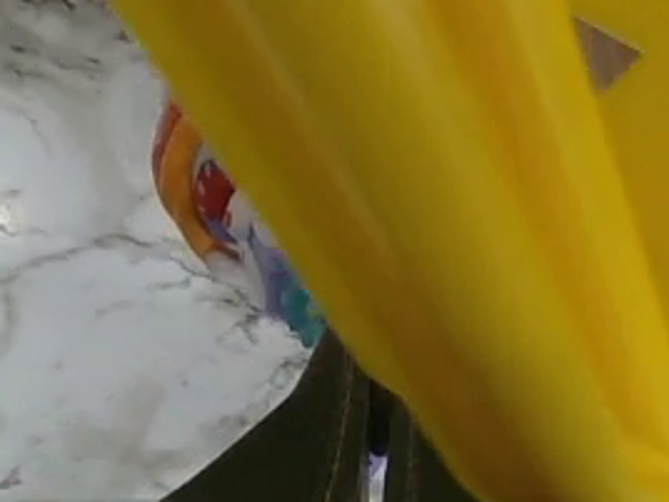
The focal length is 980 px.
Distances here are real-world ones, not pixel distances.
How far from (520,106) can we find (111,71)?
0.859 ft

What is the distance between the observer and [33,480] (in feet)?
1.12

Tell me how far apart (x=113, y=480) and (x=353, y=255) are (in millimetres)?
328

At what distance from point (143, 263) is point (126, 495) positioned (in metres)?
0.10

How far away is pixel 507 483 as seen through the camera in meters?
0.07

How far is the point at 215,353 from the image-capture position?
36.3cm

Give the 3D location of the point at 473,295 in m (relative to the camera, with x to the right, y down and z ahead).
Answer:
(0.008, 0.002, 0.053)

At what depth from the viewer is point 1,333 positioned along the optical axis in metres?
0.31

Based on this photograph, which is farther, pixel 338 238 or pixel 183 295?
pixel 183 295

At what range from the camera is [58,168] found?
11.69 inches

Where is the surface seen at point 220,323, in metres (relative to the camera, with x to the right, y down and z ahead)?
(-0.040, 0.026, 0.358)

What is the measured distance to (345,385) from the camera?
114 millimetres

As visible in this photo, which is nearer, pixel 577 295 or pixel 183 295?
pixel 577 295

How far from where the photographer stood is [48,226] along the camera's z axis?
30.4 centimetres

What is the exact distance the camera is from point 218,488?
0.09 m

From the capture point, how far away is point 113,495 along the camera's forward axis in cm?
36.6

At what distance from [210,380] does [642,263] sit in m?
0.32

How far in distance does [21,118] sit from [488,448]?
0.25m

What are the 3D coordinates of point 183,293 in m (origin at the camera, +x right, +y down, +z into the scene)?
(-0.051, 0.014, 0.343)
